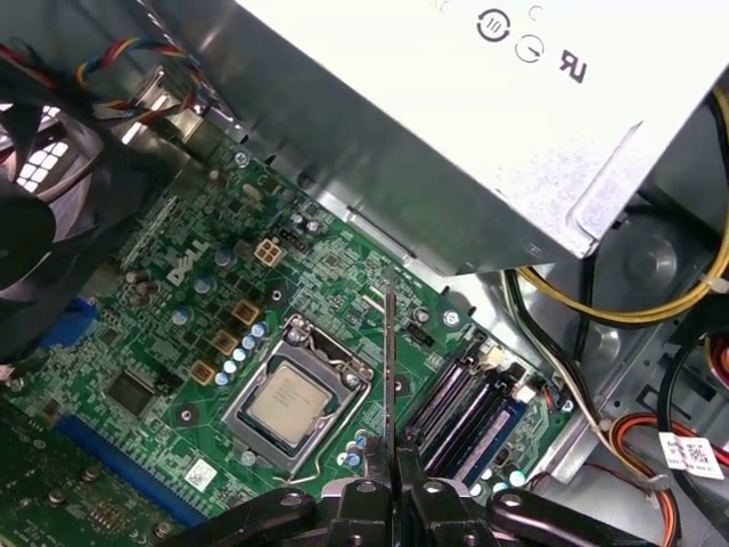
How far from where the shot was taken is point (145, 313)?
0.752ft

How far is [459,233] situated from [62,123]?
138mm

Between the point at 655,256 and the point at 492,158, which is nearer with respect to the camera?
the point at 492,158

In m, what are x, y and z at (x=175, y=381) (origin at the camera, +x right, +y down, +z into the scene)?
(-0.094, 0.051, 0.227)

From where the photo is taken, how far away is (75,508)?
0.181m

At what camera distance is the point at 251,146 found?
0.238 m

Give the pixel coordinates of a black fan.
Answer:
(23,228)

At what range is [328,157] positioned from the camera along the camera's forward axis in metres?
0.161

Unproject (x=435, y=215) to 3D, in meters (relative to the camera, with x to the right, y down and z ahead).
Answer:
(0.021, -0.019, 0.134)

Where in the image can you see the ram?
(390, 377)

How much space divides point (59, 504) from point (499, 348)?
202 millimetres

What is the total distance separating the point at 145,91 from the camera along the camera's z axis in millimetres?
189

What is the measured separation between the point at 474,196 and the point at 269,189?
0.504 feet

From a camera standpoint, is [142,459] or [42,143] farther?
[142,459]

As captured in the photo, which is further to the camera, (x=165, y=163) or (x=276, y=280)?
(x=276, y=280)

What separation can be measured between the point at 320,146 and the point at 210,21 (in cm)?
5.4

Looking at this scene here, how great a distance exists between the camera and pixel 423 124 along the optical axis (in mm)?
87

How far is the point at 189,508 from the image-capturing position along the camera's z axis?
22.3 cm

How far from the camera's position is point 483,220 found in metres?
0.106

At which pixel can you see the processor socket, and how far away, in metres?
[291, 399], 0.220 metres
